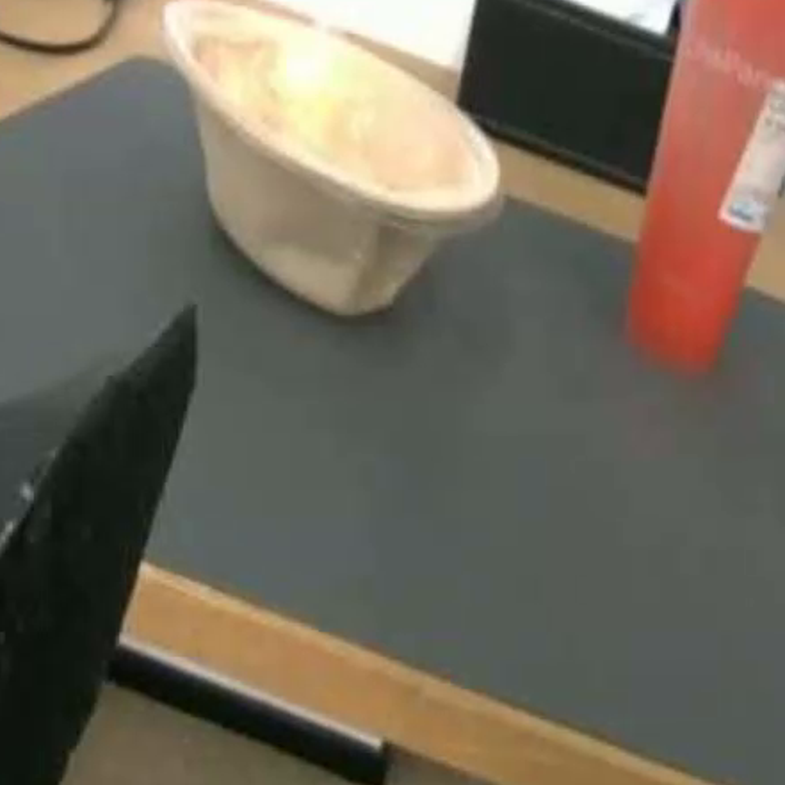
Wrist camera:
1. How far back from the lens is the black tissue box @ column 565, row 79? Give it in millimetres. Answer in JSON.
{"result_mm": 699}
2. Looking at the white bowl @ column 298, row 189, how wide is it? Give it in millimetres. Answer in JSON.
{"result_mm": 172}
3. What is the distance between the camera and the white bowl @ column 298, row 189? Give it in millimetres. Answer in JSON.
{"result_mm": 370}
